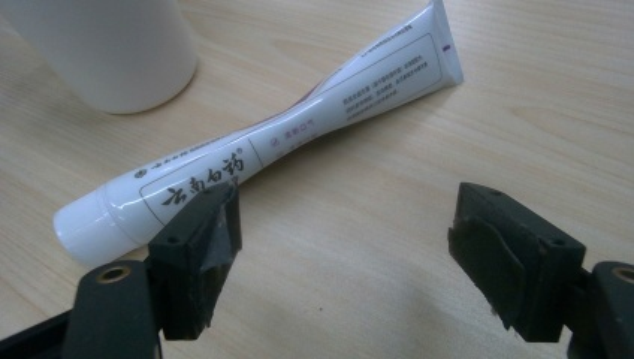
Input: The point at (192, 277) — depth?
Output: around 6.5 cm
Input: Estimate the camera's range to the point at (453, 162).
Output: around 15.3 cm
Input: Guess how far the point at (281, 217) is from the lens.
Output: around 14.3 cm
Input: how far away is the point at (56, 265) from the camera in this shot
Output: around 13.7 cm
Input: I'd like to know the distance between the point at (192, 277) and the point at (232, 162).
Output: around 6.8 cm
Input: What's the depth to the point at (232, 162)?
Output: around 12.8 cm
Input: the point at (609, 36) further from lens than the point at (186, 296)
Output: yes
